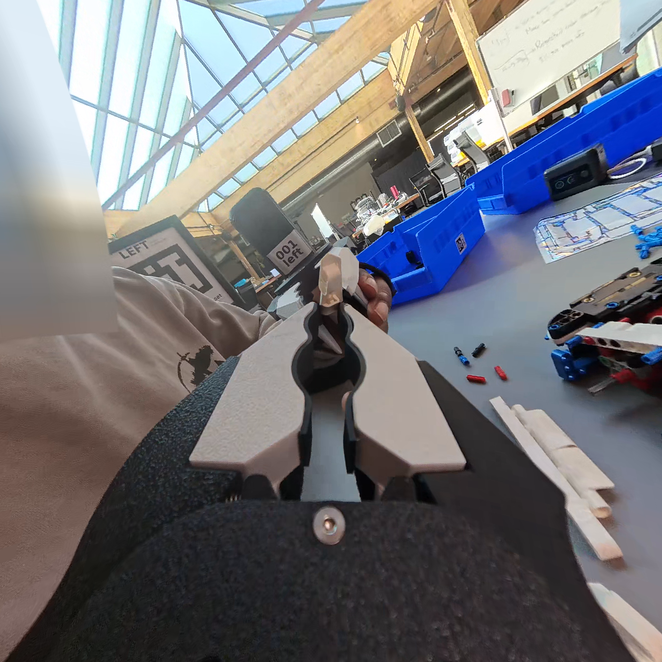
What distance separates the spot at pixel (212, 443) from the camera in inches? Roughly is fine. ~3 inches
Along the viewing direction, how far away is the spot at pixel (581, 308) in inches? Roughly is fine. ~7 inches
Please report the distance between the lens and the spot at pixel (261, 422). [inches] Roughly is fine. ~3 inches
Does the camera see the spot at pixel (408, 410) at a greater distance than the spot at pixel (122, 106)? no
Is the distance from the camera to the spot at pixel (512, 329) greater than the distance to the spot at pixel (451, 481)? yes
